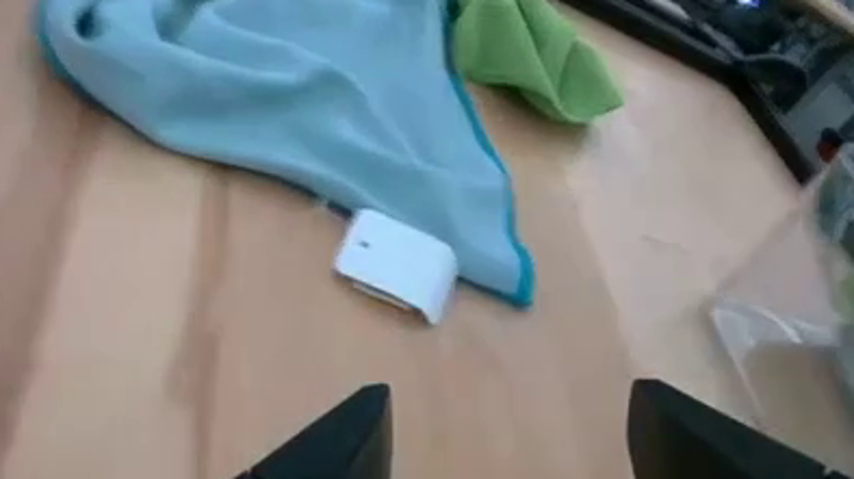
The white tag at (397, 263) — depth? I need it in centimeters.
About 27 cm.
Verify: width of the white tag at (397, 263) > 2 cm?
yes
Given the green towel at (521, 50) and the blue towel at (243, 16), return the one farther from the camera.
I'd go with the green towel.
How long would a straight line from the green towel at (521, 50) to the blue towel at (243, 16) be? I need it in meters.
Around 0.17 m.
